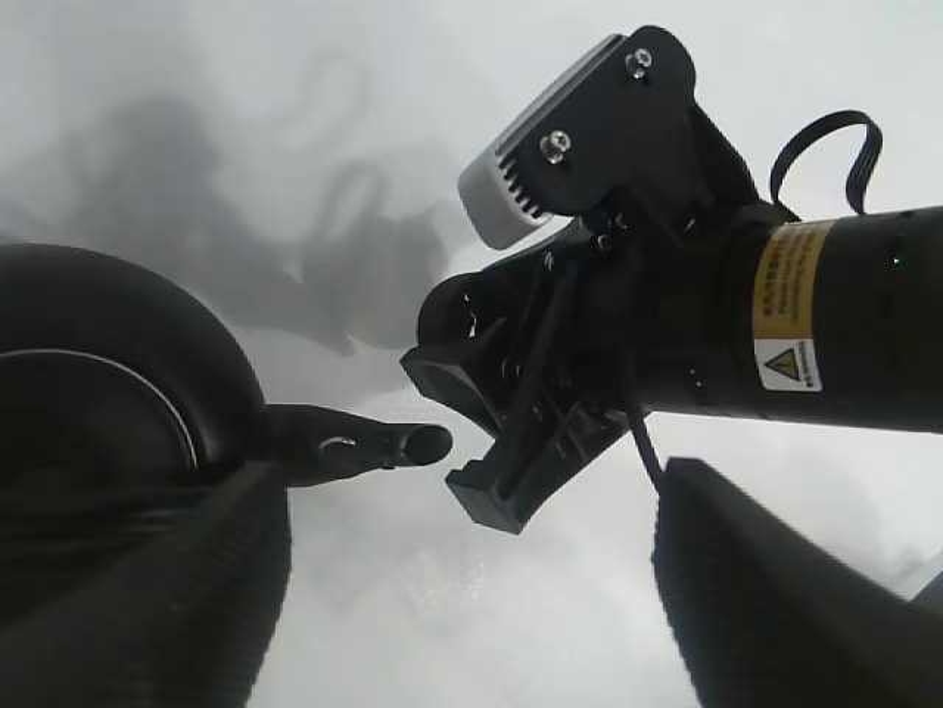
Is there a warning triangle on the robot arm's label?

Yes, the label on the arm has a warning triangle on it.

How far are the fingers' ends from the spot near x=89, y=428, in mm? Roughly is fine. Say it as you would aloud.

one hundred twenty-six millimetres

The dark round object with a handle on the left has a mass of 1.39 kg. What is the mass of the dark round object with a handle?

Its mass is 1.39 kg.

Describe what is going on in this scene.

A black robot arm with a gripper reaches in from the right, its open jaws near the handle of a dark, round pan-like object on the left. The surface behind them is pale and shows soft shadows. Two blurry dark gripper fingers are in the foreground at the bottom.

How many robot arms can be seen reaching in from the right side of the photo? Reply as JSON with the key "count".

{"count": 1}

